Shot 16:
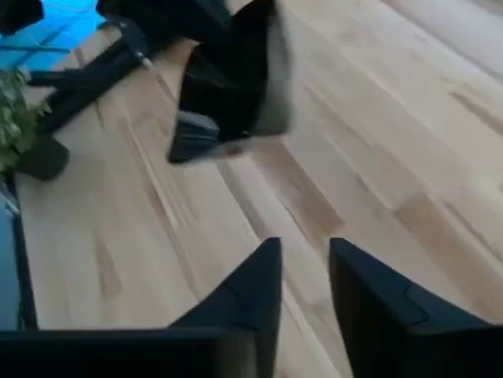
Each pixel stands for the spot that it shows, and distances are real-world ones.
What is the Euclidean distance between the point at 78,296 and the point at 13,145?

211 millimetres or so.

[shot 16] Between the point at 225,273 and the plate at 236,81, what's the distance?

It comes to 251 millimetres.

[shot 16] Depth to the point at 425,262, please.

About 322 millimetres.

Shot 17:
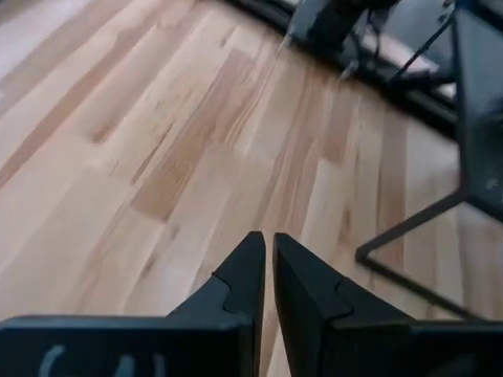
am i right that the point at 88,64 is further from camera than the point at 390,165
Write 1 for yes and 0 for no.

0

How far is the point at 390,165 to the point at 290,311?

Roughly 446 millimetres in a straight line.

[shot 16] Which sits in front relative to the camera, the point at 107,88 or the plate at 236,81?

Going with the plate at 236,81.

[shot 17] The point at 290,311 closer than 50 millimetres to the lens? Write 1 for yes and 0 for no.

0

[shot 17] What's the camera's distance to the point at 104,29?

403 millimetres, roughly.

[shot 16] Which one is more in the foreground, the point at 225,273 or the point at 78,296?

The point at 225,273 is nearer the lens.

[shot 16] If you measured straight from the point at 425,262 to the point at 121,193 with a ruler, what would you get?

Roughly 409 millimetres.

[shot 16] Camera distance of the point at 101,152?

The point at 101,152 sits about 576 millimetres away.

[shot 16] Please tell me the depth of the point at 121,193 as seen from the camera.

That's 522 millimetres.

